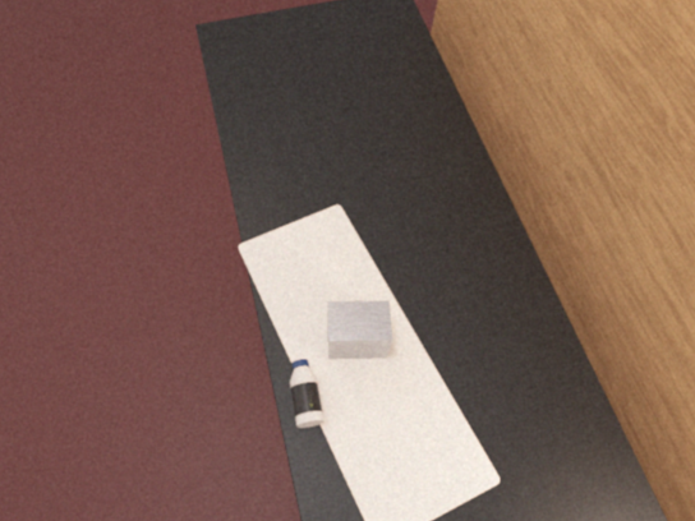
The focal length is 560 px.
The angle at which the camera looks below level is 62°.
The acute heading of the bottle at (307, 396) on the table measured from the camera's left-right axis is 79°.
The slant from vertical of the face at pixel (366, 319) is 90°.
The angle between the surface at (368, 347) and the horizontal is 90°.
